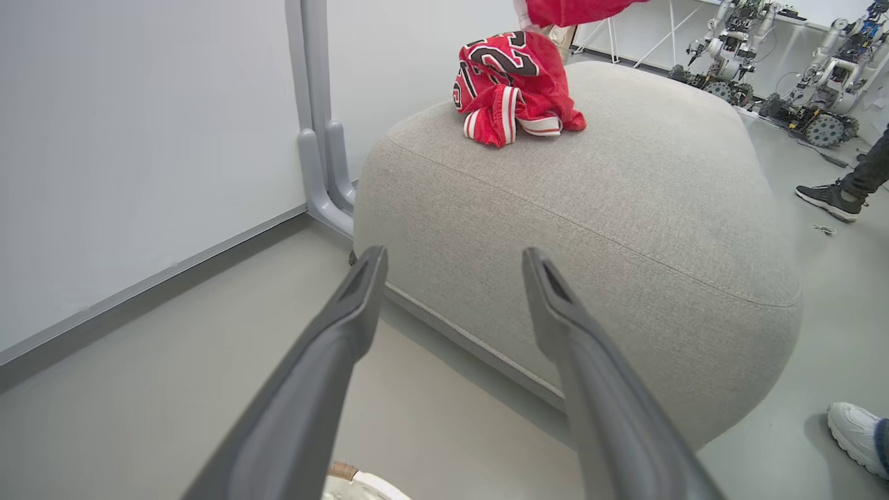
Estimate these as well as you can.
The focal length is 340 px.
Is the jersey located at [513, 82] wider than a width of 70 millimeters?
Yes

in the photo, does the seat located at [590, 208] have to go down or up to get to the jersey located at [513, 82]?
Up

